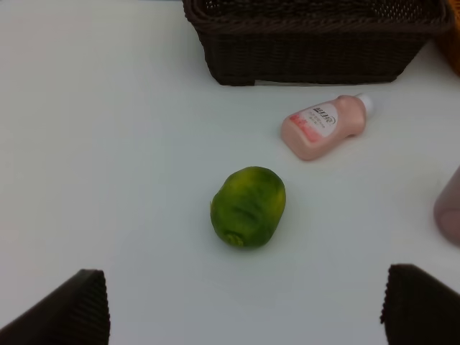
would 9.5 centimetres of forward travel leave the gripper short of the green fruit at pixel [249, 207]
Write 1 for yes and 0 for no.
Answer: 1
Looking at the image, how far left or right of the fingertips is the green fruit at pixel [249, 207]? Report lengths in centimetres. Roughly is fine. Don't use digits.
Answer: right: one centimetre
